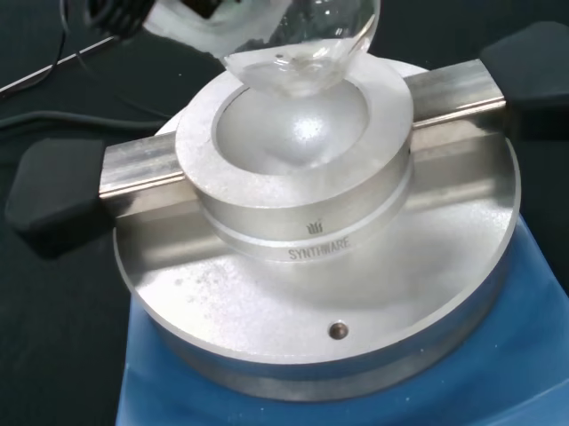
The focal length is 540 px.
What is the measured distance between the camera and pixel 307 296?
16.3 cm

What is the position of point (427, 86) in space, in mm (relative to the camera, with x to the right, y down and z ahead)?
(45, -41, 177)

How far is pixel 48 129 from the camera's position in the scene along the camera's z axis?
41.1cm

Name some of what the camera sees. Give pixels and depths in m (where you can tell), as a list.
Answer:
- heater (319, 267): 0.169 m
- flask (303, 41)

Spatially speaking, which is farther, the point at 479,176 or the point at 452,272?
the point at 479,176

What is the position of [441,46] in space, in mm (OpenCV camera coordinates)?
(105, -115, 374)

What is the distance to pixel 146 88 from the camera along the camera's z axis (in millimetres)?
421

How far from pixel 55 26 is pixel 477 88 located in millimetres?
463

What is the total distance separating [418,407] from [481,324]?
0.117ft

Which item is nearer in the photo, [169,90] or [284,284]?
[284,284]

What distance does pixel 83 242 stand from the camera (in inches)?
7.07

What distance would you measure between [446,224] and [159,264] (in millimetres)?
94

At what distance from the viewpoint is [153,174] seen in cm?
17.7

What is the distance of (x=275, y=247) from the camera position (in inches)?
6.60

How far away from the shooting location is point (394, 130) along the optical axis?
163 millimetres

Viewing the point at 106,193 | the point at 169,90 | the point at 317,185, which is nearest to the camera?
the point at 317,185

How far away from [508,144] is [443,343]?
0.072m

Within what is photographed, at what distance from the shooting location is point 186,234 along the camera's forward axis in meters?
0.187
